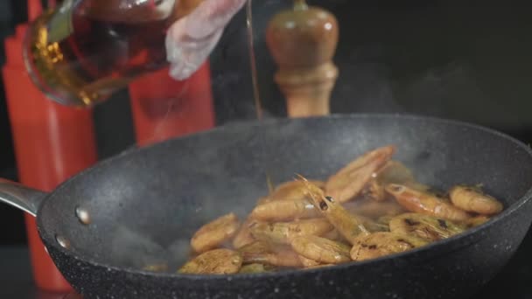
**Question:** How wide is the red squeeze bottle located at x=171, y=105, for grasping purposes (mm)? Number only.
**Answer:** 67

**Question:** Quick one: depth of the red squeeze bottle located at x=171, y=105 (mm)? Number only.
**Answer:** 918

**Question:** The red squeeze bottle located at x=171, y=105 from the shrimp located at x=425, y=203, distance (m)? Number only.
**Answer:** 0.259

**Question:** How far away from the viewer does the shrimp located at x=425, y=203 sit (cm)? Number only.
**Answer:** 74.7

